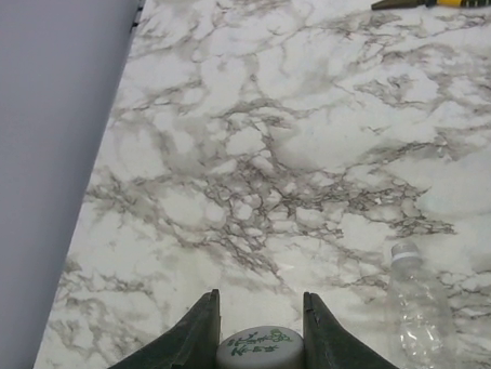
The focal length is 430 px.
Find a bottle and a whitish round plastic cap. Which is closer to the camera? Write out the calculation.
Bottle: pixel (422, 346), depth ≈ 43.9 cm
Whitish round plastic cap: pixel (261, 360), depth ≈ 12.7 cm
Depths: 12.7 < 43.9
Closer to the camera: whitish round plastic cap
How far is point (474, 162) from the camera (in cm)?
45.4
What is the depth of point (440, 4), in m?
0.503
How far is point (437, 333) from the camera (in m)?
0.436
